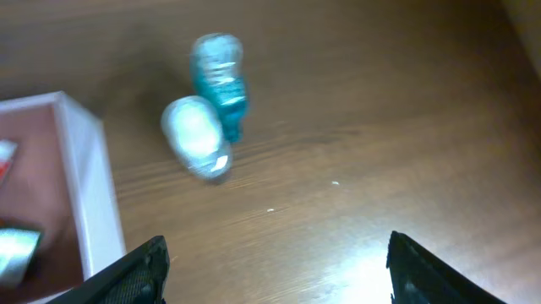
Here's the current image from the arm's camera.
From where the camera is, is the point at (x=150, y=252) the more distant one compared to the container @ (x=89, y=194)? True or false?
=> false
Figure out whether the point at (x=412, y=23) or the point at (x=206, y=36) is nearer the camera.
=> the point at (x=206, y=36)
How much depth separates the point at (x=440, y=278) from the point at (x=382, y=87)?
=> approximately 373 mm
